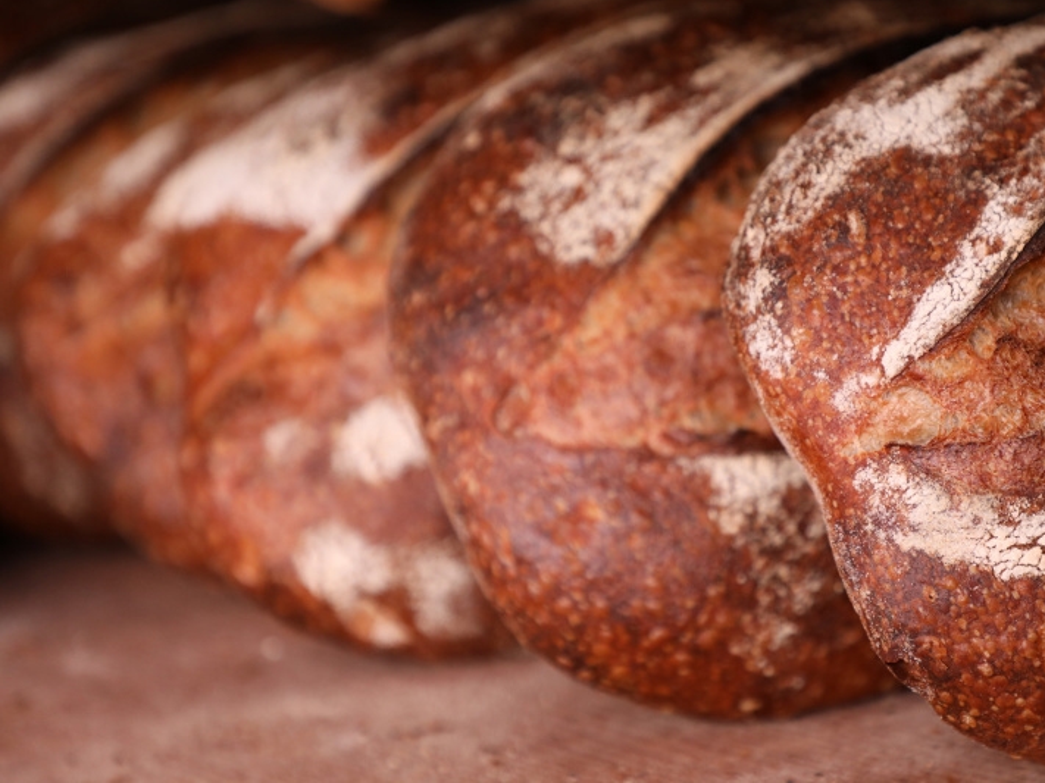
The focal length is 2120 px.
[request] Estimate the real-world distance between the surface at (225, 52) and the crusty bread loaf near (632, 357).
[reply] 20 cm
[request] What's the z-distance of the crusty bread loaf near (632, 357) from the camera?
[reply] Around 36 cm.
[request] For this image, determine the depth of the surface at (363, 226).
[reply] Approximately 41 cm.
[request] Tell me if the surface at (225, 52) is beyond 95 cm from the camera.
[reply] no
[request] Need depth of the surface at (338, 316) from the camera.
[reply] Roughly 41 cm from the viewpoint.
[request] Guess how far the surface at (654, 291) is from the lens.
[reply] Roughly 36 cm from the viewpoint.
